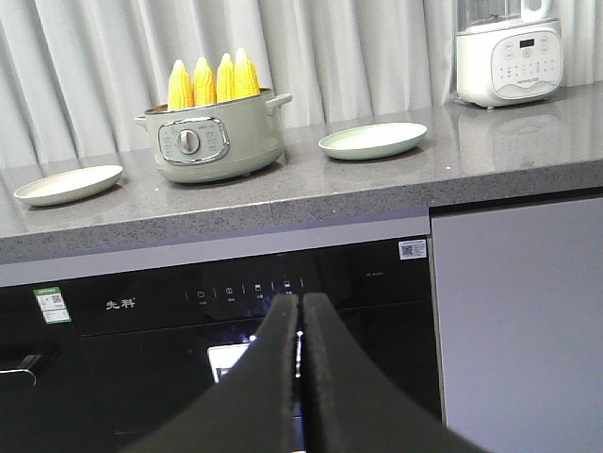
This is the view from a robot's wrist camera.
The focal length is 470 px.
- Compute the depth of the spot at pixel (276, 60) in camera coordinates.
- 1229 millimeters.
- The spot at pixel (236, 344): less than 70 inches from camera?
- Yes.
